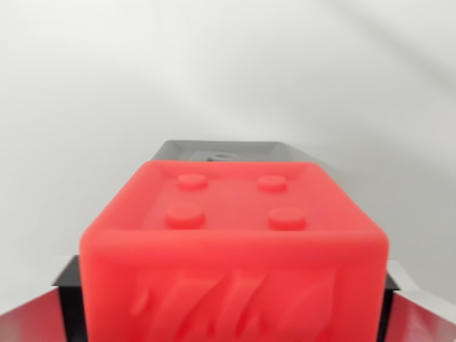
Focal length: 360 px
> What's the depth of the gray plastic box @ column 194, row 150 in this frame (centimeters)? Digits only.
15.8
